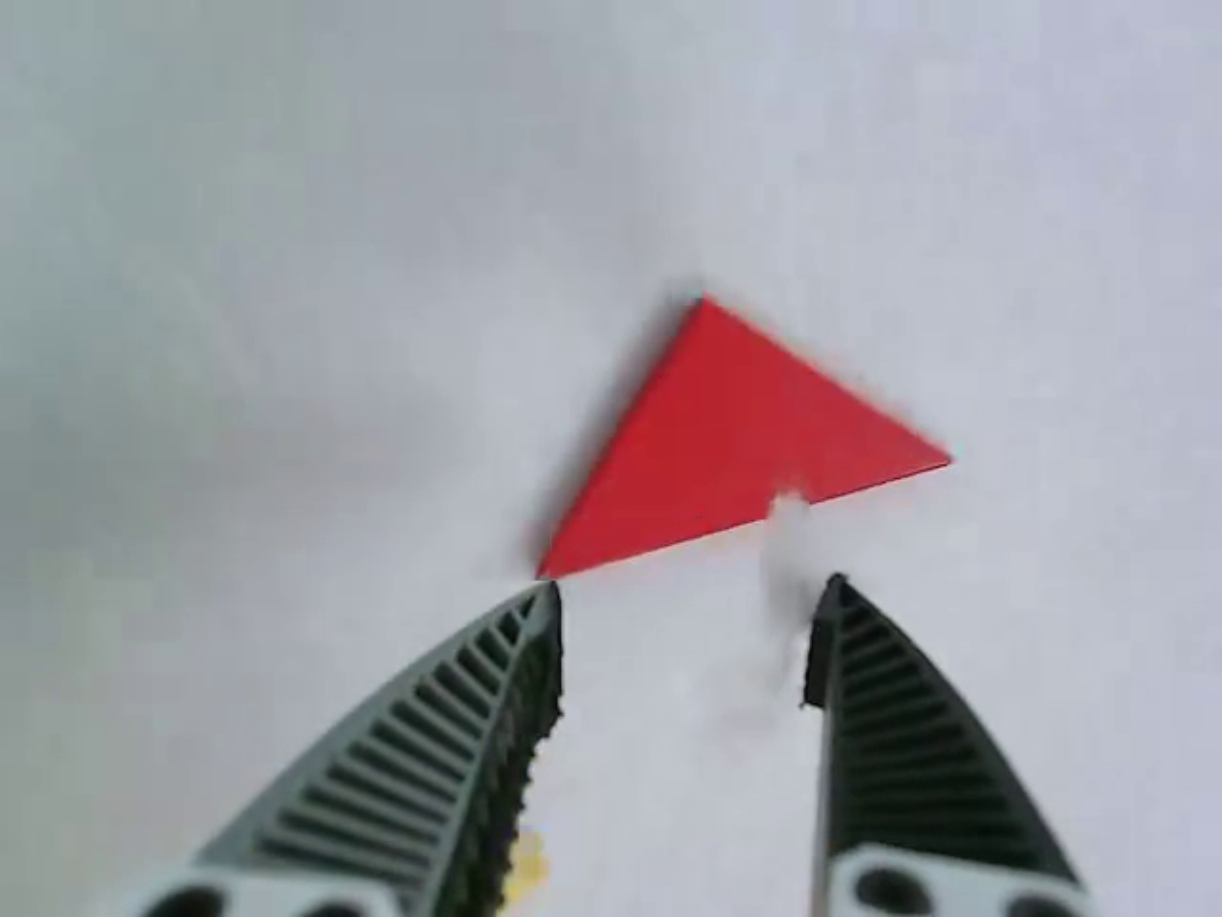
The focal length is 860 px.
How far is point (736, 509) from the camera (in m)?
0.183
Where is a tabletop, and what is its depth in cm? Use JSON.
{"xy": [289, 230], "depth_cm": 17.3}
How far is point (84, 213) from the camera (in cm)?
17.0
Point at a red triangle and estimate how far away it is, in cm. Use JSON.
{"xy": [736, 449], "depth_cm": 18.1}
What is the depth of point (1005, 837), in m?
0.083
